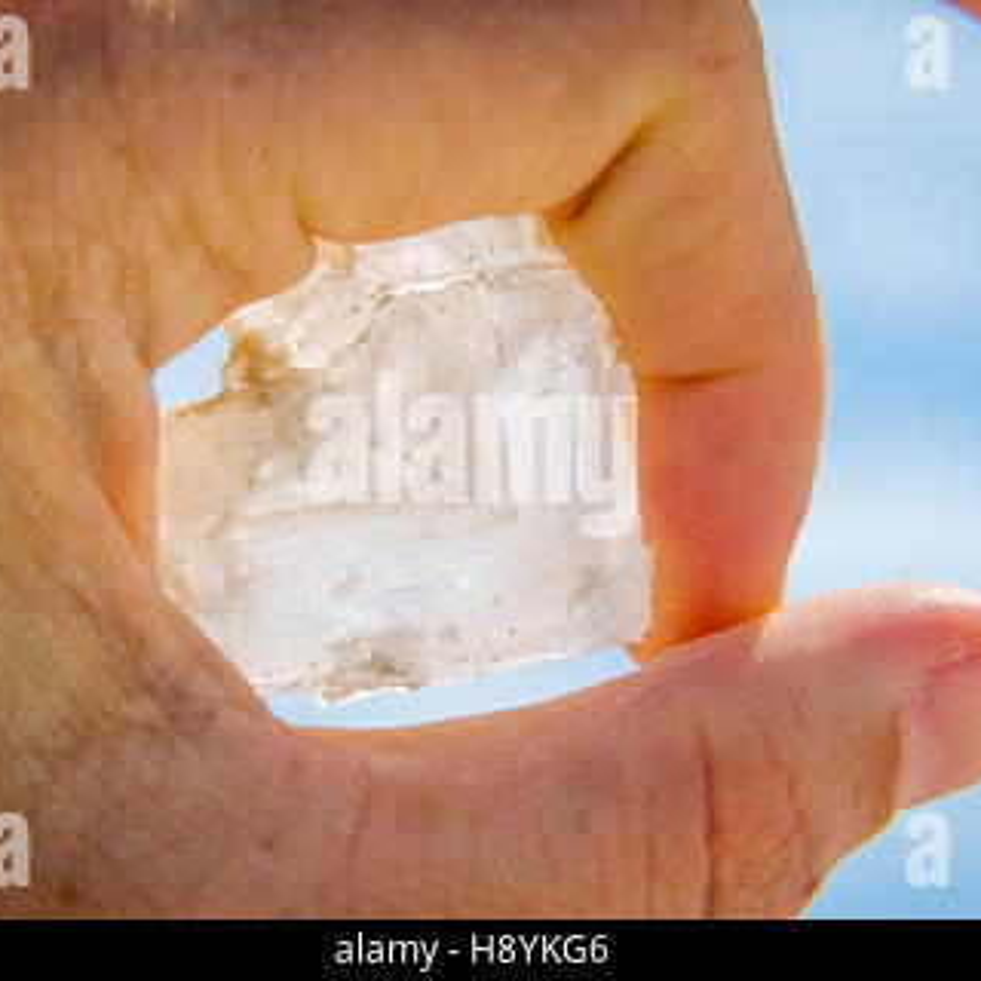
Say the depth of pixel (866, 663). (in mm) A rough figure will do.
143 mm.
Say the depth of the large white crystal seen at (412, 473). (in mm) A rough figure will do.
170 mm.
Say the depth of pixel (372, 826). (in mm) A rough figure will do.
133 mm.
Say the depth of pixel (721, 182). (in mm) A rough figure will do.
172 mm.
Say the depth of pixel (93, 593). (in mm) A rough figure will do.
131 mm.
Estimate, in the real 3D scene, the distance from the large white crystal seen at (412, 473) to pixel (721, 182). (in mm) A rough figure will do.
36 mm.
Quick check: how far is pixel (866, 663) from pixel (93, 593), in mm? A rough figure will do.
54 mm.
